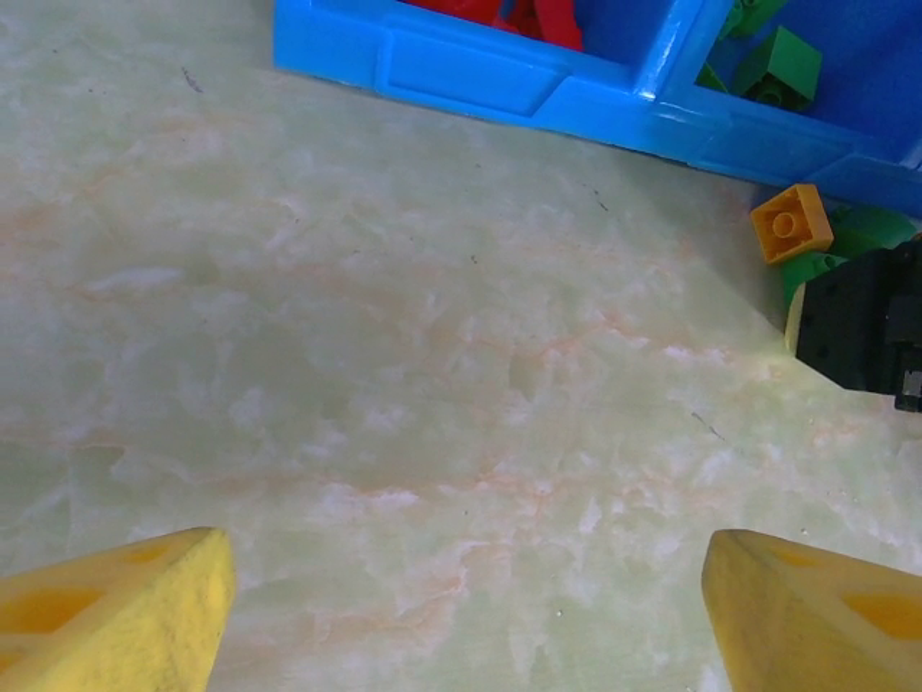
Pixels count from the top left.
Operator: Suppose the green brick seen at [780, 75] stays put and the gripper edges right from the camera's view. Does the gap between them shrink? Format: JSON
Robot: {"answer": "yes"}
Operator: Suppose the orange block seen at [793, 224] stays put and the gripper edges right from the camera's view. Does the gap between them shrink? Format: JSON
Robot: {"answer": "yes"}
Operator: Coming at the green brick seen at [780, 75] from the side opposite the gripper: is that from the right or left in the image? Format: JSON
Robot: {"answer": "right"}
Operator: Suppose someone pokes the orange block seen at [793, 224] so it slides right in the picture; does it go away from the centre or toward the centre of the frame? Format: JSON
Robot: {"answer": "away from the centre"}
